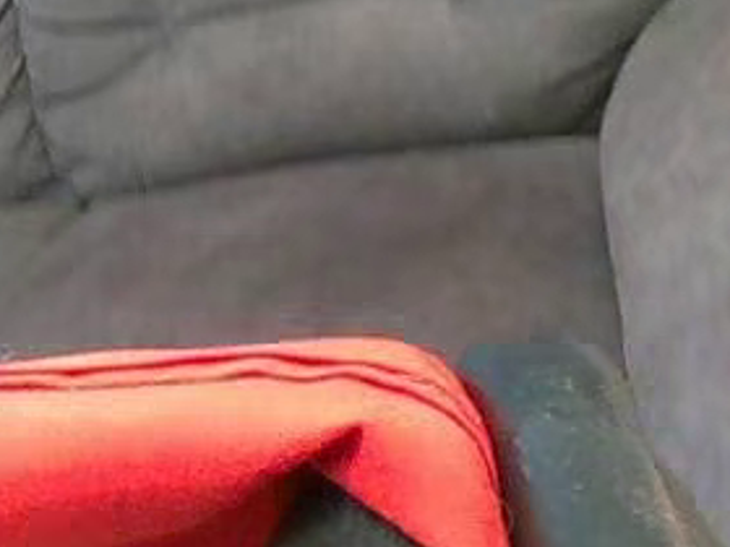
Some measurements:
sensor-to-spot at pixel (316, 428) distance (cm):
6.6
the spot at pixel (491, 259)/the spot at pixel (19, 79) closer to camera:
spot at pixel (491, 259)
distance between the spot at pixel (316, 428) and the spot at pixel (92, 222) (cm):
80.1
depth of the spot at pixel (92, 222) (cm):
83.5
camera depth of the spot at pixel (32, 433) (cm):
6.6
distance the spot at pixel (19, 79) to the spot at pixel (340, 454) (cm):
88.8
